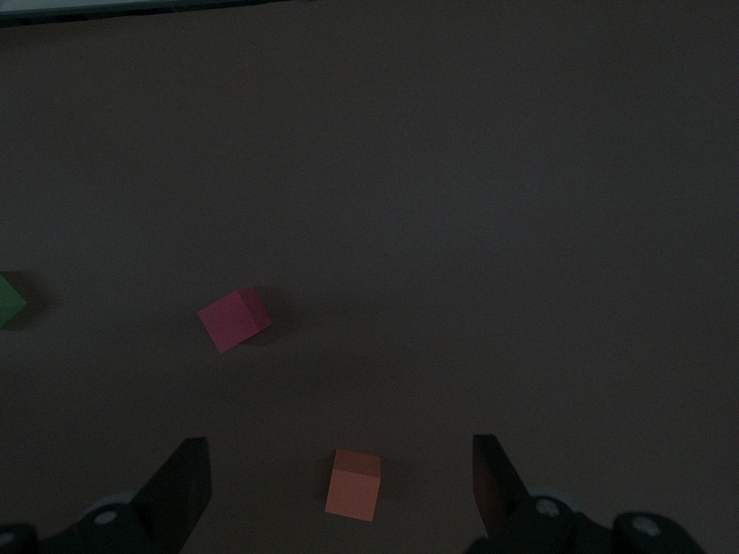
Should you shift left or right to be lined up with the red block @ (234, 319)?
left
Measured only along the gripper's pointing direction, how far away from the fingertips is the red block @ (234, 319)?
about 38.0 cm
